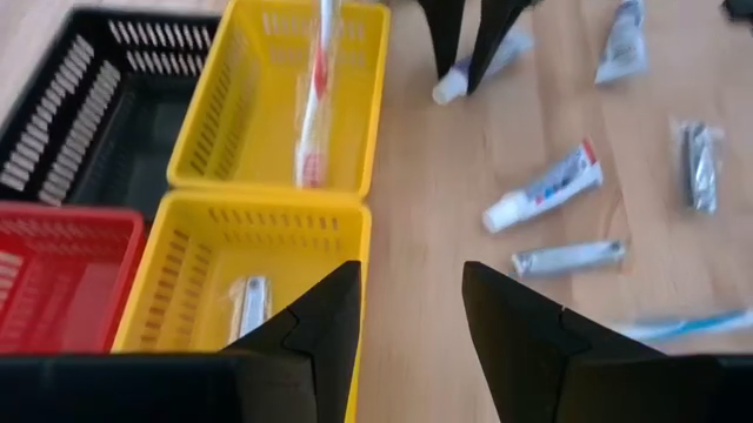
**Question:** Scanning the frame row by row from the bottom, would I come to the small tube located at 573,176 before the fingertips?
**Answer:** No.

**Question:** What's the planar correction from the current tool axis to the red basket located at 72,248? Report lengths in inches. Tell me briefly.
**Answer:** Shift 7.9 inches left and 1.7 inches down.

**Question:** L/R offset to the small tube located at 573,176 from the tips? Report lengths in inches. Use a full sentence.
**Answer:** Laterally, the small tube located at 573,176 lies away from the gripper tips by 4.7 inches right.

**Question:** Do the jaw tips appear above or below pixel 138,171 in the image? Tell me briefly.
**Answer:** The jaw tips appear below pixel 138,171 in the image.

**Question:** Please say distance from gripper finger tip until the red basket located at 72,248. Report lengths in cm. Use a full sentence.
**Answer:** Measured at the fingertips, my distance to the red basket located at 72,248 is 23.5 centimetres.

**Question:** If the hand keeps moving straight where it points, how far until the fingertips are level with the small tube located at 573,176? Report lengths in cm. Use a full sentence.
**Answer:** In the gripper's forward direction, the gap from the tips to the small tube located at 573,176 measures 15.4 centimetres.

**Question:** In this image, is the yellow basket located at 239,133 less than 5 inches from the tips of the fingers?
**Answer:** no

